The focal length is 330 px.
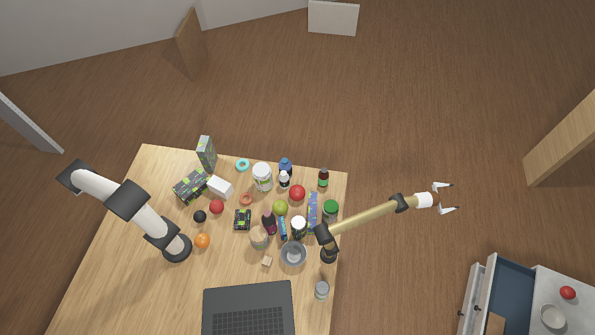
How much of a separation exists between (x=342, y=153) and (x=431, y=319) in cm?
127.1

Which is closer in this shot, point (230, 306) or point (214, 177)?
point (230, 306)

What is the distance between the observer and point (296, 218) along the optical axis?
1.349 metres

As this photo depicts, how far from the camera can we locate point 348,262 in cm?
217.3

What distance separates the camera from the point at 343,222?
1.153 metres

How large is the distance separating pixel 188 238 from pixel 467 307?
57.96 inches

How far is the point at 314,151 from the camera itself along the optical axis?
263.2 cm

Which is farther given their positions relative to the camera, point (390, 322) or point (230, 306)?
point (390, 322)

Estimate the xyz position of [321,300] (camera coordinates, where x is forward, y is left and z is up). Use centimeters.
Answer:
(127.4, -9.0, -50.9)

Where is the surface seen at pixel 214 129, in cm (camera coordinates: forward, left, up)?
(276.4, 68.6, 31.7)

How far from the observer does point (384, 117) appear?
2.793 metres

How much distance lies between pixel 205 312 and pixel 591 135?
224.5 cm

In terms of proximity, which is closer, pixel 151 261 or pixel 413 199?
pixel 413 199

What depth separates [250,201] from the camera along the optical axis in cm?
150.5

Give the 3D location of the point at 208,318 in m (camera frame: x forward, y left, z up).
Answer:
(1.263, 0.336, -0.570)

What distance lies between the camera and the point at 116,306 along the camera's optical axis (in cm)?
130.2

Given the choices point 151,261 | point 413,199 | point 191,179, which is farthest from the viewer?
point 191,179

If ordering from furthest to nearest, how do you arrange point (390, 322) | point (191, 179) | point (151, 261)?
1. point (390, 322)
2. point (191, 179)
3. point (151, 261)

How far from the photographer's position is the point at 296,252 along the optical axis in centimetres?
139.5

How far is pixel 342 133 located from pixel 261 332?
1797 millimetres

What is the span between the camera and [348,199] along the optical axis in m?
2.406

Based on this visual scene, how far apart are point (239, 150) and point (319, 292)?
1.662 metres

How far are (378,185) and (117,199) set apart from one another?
1.869 metres
